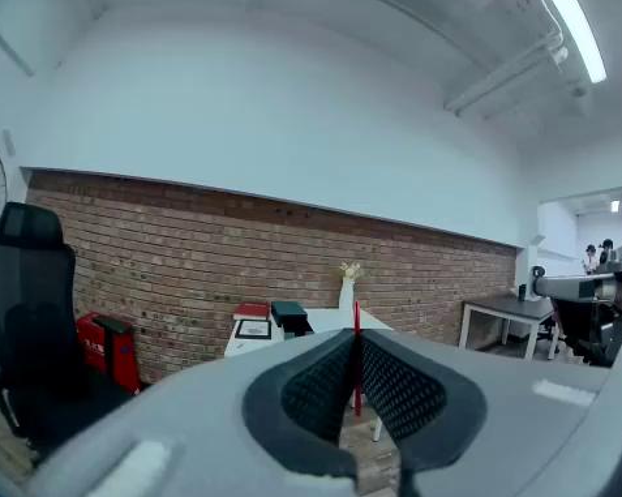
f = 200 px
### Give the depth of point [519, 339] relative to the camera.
1.78 m

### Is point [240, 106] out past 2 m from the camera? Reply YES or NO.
NO

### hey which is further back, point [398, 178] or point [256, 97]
Point [398, 178]

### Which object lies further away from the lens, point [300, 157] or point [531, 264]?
Point [531, 264]

